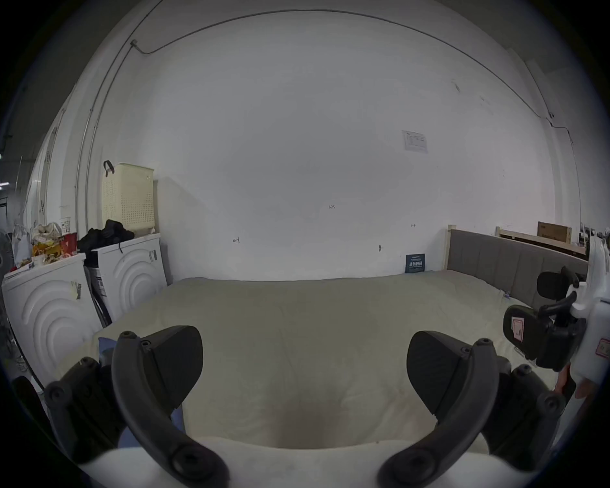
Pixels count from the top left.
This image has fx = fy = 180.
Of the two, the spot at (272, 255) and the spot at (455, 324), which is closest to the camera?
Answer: The spot at (455, 324)
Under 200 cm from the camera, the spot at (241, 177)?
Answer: Yes
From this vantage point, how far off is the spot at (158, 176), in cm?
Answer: 110.0 cm
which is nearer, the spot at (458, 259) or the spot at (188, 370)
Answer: The spot at (188, 370)
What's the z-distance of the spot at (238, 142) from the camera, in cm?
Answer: 107.8 cm
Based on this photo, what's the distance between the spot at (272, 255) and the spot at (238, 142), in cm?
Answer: 81.9 cm
